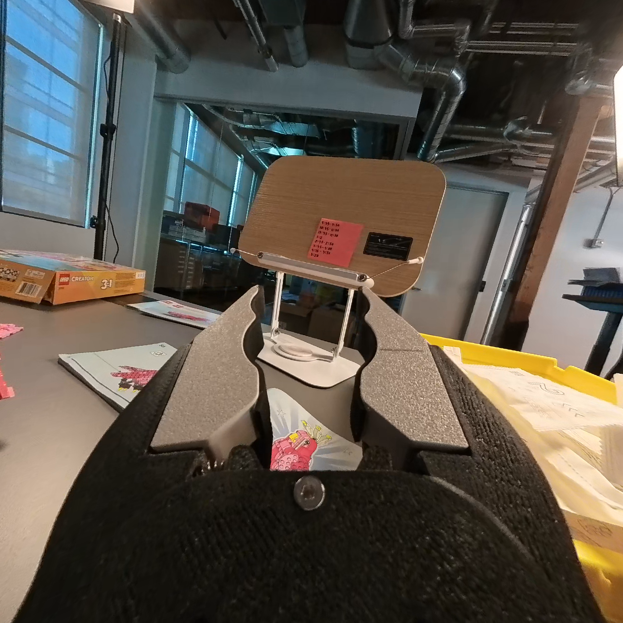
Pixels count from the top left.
the point at (252,1) to the point at (574,523) depth separation (cm)	196
the point at (368,43) camera range (cm)	225
distance camera to the point at (500,271) (cm)	362
farther from lens, the point at (359,62) or the point at (151,544)	point at (359,62)
the point at (467,185) range from camera (cm)	353
